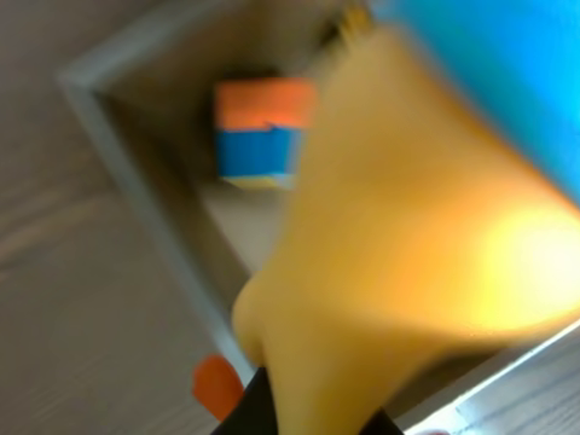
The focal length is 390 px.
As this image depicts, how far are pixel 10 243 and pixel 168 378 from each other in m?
0.137

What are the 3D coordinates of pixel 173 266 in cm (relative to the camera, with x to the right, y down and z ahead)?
(-7.5, 3.2, 25.5)

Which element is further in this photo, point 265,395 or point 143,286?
point 143,286

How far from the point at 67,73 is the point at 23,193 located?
0.085 m

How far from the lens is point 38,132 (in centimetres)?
26.4

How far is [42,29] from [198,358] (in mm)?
243

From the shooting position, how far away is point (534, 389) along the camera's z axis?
9.50 inches

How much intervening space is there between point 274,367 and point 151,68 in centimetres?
24.5

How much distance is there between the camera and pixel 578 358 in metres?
0.241

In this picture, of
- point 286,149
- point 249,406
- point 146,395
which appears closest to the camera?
point 249,406

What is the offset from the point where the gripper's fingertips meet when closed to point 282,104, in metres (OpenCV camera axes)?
(-0.006, -0.092, 0.108)

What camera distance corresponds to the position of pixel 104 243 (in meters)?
0.258

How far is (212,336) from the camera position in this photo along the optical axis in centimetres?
25.1

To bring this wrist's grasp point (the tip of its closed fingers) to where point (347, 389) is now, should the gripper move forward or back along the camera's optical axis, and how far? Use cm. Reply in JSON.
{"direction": "back", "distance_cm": 2.8}

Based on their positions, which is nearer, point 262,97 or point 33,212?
point 262,97

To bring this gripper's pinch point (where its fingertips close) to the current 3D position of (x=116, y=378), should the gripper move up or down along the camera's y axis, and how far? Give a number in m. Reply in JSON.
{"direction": "down", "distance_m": 0.069}

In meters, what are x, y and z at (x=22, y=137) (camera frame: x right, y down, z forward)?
(-0.178, -0.053, 0.265)

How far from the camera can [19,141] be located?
0.265 m

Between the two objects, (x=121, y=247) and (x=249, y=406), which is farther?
(x=121, y=247)

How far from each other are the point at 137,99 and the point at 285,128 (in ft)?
0.395

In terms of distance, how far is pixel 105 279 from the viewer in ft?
0.843

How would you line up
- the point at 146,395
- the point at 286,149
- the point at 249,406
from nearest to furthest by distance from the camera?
the point at 249,406, the point at 286,149, the point at 146,395

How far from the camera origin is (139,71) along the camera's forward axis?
0.264 m

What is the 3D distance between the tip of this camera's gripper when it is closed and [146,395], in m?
0.199

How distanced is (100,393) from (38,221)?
119 mm

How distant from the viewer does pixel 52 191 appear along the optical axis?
262 mm

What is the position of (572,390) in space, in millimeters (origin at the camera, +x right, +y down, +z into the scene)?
(179, 110, 240)
